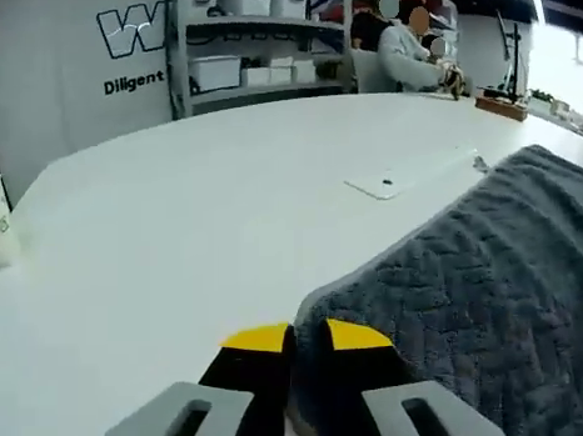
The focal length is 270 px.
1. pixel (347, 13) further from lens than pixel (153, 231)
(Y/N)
Y.
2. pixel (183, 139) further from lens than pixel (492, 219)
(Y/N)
Y.
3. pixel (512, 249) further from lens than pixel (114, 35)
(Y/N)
N.
